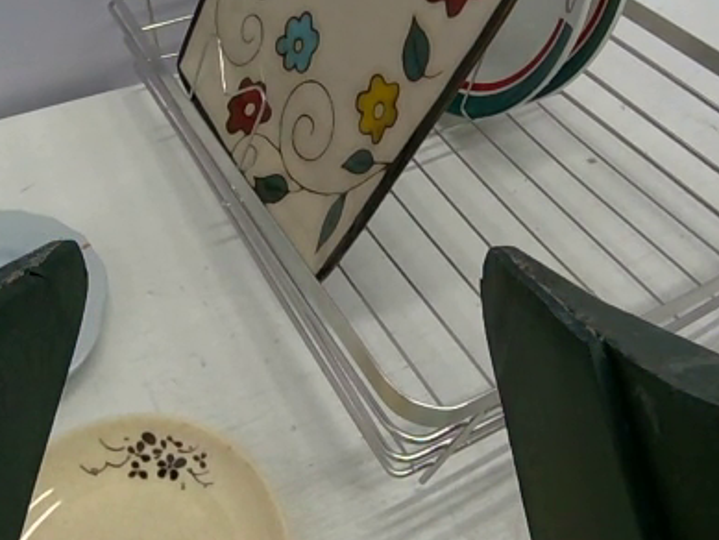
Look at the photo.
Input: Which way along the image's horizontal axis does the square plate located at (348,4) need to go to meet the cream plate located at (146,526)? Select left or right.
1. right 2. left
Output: 2. left
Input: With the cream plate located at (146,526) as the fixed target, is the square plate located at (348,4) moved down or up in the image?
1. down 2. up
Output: 1. down
